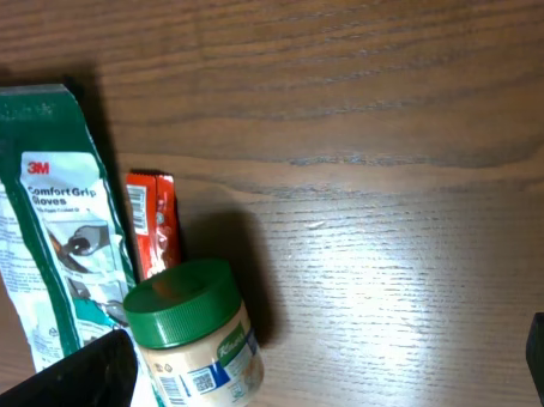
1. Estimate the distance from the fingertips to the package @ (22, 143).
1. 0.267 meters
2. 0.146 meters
1
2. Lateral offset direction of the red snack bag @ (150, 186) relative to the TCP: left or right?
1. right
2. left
2
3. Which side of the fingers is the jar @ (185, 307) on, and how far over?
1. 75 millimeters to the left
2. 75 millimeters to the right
1
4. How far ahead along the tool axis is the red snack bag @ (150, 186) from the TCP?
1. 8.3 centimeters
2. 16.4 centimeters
2
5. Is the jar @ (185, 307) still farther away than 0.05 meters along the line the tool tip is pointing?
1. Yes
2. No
1
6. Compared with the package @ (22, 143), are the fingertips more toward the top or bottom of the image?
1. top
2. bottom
2
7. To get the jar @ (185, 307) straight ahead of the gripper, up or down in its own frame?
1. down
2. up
1
